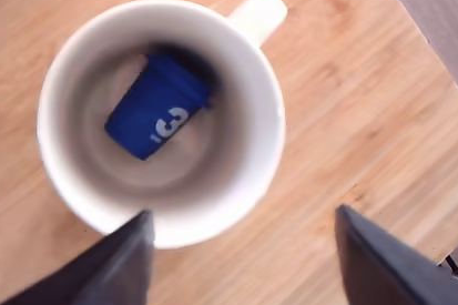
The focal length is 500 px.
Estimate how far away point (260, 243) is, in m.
0.266
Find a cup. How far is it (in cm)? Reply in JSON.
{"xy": [205, 179], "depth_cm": 22.5}
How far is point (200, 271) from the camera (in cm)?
25.7
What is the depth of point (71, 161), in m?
0.180
